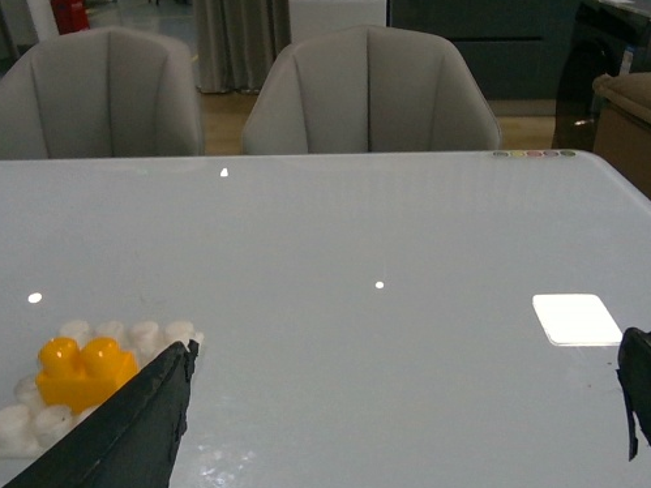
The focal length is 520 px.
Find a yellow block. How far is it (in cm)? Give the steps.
Position in the image: (81, 372)
Edge pixels: (43, 400), (114, 339)
Apparent span = √((114 - 43)² + (400 - 339)²) = 94 px
Actual span ≈ 6.5 cm
Distance from the camera = focal length × actual span / apparent span = 520 × 6.5 / 94 = 36.0 cm
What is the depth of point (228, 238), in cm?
64.4
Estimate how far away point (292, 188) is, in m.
0.764
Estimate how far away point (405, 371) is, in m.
0.445
